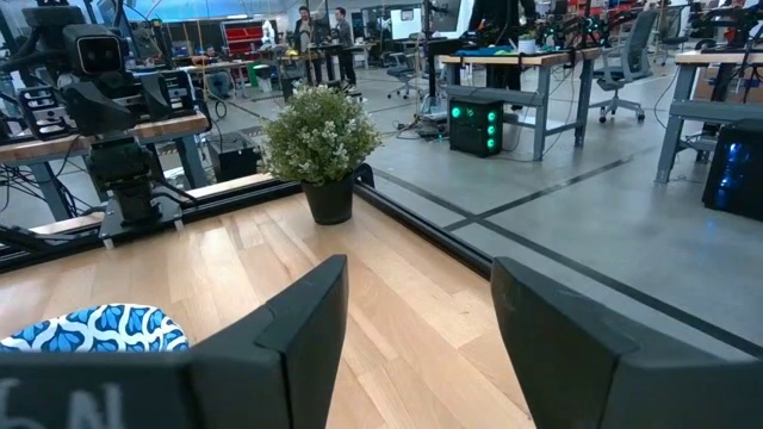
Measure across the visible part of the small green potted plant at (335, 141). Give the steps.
Physical size ~ 14.4 cm
Endpoints: (297, 180), (365, 113)
Size in the image = sqrt((365 - 297)**2 + (180 - 113)**2) = 95 px
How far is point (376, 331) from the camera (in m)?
0.39
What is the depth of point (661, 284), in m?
1.79
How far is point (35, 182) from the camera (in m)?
1.66
